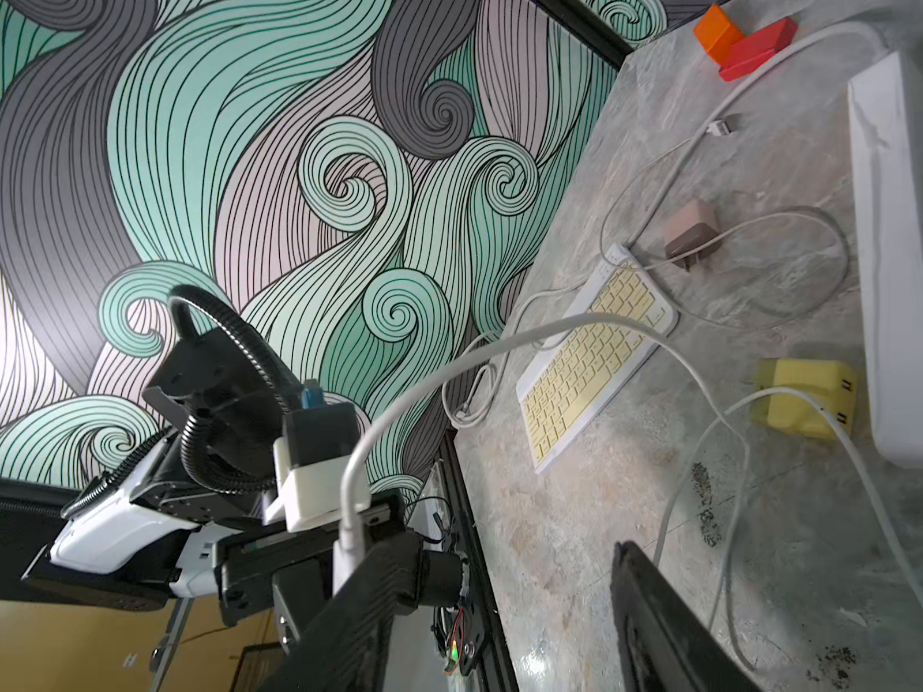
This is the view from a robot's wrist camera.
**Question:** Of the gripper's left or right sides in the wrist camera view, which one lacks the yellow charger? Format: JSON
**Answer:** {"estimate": "left"}

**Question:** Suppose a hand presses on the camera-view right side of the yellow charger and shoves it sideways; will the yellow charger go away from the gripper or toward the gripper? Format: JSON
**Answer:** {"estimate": "toward the gripper"}

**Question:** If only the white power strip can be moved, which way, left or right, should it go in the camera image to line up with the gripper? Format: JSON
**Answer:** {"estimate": "left"}

